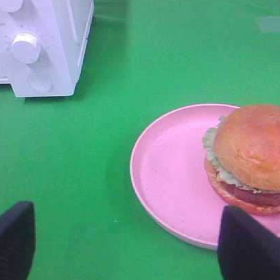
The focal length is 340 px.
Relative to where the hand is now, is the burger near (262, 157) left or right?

right

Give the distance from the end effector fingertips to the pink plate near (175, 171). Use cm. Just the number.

31.9

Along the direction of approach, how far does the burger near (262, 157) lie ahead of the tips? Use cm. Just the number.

20.2

